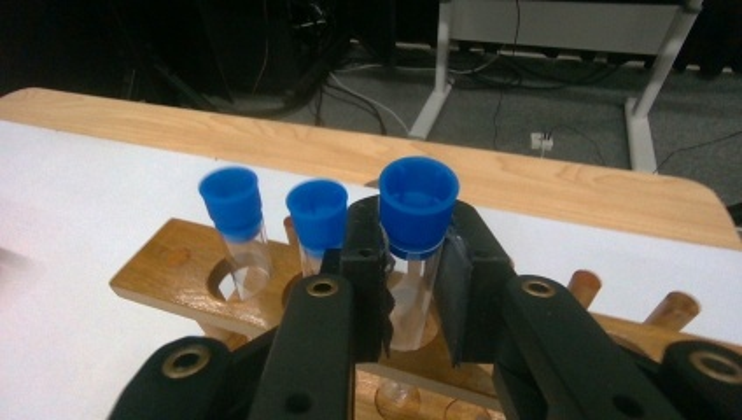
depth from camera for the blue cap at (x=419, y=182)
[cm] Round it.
7 cm

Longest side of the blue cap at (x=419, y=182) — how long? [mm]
19 mm

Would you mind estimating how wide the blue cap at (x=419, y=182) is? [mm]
13 mm

